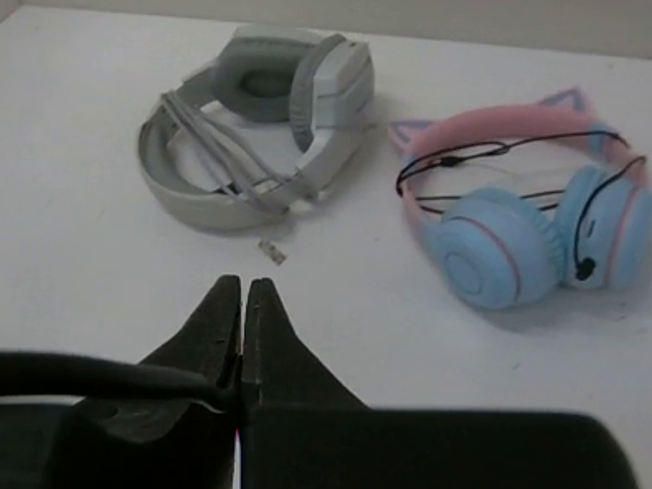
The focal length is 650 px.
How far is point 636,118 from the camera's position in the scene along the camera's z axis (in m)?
0.575

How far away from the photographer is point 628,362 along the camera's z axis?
17.21 inches

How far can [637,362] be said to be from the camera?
1.432 feet

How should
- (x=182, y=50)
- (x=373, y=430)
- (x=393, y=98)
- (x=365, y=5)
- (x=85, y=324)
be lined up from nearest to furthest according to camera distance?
(x=373, y=430), (x=85, y=324), (x=393, y=98), (x=365, y=5), (x=182, y=50)

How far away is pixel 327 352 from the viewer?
46.7 cm

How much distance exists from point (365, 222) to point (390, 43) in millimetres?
250

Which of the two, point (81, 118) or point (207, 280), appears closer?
point (207, 280)

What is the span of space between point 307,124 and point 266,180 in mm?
58

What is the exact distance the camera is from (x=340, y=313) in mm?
487

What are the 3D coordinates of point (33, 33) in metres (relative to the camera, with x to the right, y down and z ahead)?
(-0.388, -0.279, 0.815)

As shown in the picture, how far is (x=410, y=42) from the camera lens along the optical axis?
2.253 feet

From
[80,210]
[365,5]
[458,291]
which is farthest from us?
[365,5]

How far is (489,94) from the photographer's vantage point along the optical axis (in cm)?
61.7

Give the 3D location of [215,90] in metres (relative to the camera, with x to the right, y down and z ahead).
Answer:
(-0.106, -0.147, 0.604)

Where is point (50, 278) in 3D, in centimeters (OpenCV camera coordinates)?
(-23.8, 2.9, 54.3)

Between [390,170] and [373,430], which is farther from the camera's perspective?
[390,170]

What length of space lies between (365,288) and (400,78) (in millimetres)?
256

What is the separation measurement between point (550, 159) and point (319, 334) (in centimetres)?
24.8

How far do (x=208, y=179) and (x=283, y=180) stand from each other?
104 mm

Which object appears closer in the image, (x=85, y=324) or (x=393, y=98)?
(x=85, y=324)

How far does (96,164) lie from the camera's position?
2.067 ft

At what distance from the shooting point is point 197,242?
1.797 ft

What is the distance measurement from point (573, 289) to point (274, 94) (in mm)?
314
